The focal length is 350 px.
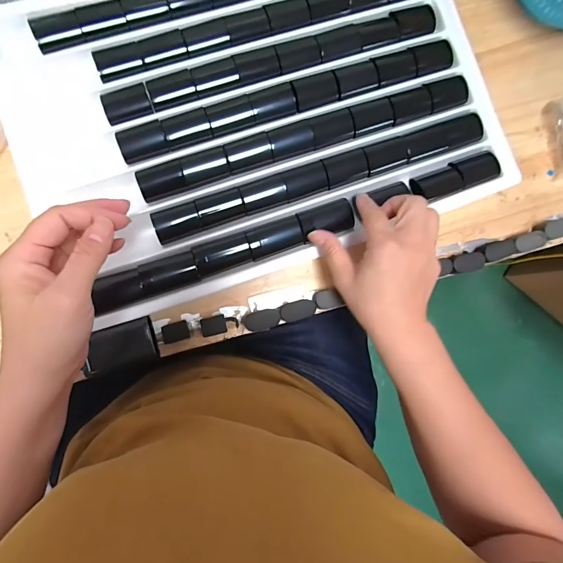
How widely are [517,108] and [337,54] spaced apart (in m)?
0.23

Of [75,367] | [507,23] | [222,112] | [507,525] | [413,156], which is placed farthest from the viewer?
[507,23]

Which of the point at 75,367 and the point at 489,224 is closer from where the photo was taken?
the point at 75,367

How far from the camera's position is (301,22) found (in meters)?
0.39

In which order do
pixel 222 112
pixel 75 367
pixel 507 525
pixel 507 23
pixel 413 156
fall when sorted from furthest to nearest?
pixel 507 23
pixel 413 156
pixel 222 112
pixel 507 525
pixel 75 367

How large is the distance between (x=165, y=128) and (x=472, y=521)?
45.3 cm

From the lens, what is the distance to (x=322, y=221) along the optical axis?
378mm

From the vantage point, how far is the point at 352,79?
0.39m

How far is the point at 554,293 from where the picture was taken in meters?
1.13

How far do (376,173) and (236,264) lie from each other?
7.14 inches

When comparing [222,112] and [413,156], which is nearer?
[222,112]

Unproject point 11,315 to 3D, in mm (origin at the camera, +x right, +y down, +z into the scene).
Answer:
(-165, 20, 200)

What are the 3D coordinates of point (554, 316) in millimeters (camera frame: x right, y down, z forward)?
(834, 106, 1177)

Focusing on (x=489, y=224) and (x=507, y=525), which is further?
(x=489, y=224)

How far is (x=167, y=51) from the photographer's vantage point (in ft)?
1.18

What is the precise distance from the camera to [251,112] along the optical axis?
14.43 inches

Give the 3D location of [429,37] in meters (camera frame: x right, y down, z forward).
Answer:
(0.163, -0.277, 0.412)

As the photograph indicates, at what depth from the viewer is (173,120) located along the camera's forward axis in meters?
0.35

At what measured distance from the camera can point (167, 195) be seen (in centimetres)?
35.4

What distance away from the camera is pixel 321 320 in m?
0.48

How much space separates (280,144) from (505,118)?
0.28 m

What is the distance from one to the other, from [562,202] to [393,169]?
0.709ft

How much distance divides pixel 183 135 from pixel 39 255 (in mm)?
201
